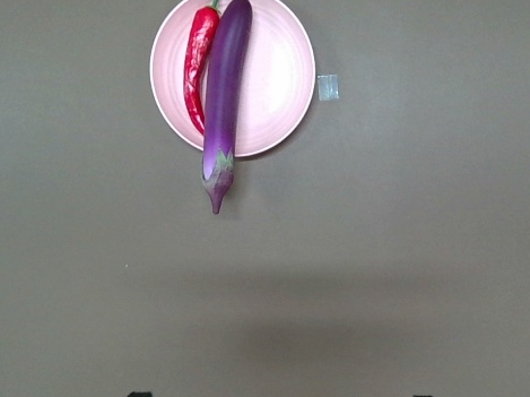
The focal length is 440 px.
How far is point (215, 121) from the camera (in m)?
0.496
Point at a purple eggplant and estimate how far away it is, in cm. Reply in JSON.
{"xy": [229, 46], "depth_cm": 49.6}
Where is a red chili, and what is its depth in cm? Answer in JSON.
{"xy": [207, 17], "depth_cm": 50.9}
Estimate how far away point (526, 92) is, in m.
0.531
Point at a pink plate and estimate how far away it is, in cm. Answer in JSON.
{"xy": [279, 69], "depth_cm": 53.4}
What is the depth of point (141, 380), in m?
0.595
